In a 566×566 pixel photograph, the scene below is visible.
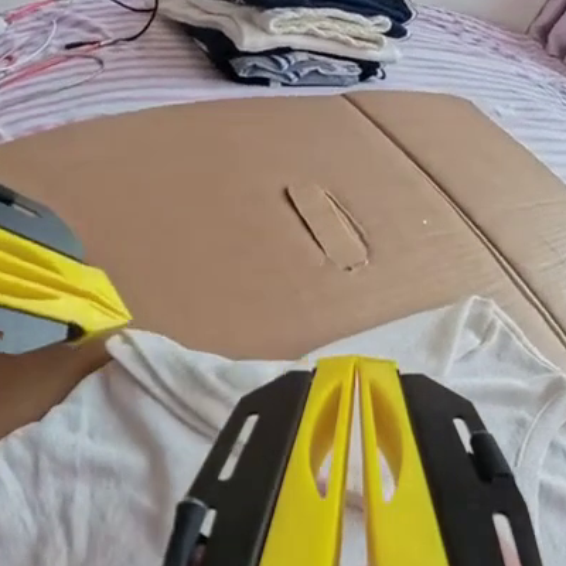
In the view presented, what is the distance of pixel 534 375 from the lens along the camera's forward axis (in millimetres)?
337

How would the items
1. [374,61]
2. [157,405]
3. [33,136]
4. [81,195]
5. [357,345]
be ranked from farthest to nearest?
1. [374,61]
2. [33,136]
3. [81,195]
4. [357,345]
5. [157,405]

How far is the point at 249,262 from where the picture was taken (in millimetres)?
399

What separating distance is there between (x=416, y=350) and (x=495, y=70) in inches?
47.39

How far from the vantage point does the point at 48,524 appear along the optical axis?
21.2 cm

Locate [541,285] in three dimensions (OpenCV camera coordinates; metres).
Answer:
(0.328, -0.010, 0.447)

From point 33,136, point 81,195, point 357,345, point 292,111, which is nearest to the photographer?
point 357,345

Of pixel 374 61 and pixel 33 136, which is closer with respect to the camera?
pixel 33 136

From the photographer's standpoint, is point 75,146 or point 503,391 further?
point 75,146

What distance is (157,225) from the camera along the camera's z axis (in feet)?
1.373

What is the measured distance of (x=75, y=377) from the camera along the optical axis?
0.960ft

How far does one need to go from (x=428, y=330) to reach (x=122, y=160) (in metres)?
0.417

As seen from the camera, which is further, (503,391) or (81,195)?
(81,195)

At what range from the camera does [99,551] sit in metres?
0.209

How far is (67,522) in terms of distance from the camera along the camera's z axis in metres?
0.216

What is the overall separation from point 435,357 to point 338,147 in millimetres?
355

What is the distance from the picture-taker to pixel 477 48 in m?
1.209

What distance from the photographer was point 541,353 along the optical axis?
14.77 inches

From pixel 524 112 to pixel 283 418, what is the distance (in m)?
1.151

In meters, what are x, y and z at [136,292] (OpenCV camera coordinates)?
(-0.134, 0.005, 0.360)

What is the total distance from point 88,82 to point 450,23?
1360mm

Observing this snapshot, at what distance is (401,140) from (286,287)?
0.377 m

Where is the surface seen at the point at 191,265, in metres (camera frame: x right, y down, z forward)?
(-0.088, -0.019, 0.387)
